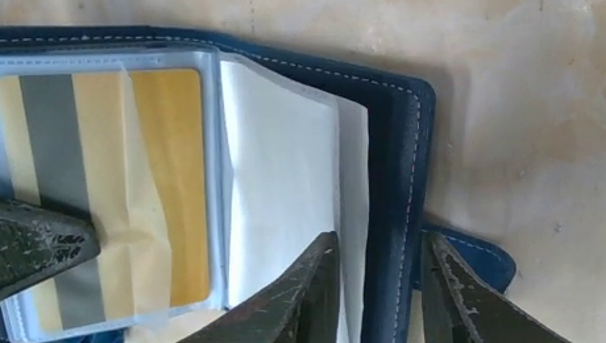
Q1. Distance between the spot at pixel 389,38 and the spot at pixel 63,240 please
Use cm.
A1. 11.3 centimeters

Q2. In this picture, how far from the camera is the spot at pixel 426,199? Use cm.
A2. 16.0 centimeters

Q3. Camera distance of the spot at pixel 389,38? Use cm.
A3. 15.2 centimeters

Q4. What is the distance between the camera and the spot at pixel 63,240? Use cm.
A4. 18.2 centimeters

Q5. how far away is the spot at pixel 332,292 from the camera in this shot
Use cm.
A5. 10.1 centimeters

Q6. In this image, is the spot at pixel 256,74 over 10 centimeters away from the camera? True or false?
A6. true

